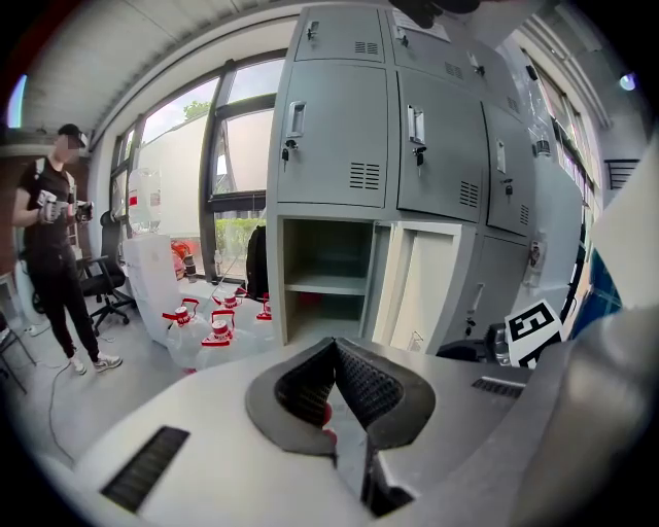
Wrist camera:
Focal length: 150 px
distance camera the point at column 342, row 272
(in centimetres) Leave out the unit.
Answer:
60.7
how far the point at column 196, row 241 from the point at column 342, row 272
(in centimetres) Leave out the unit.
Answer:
142.6
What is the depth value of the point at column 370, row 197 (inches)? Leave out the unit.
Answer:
13.3
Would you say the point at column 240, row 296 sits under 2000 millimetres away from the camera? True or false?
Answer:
True
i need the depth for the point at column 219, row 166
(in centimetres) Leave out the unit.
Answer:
102.1
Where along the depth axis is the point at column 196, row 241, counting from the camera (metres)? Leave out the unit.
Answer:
1.164
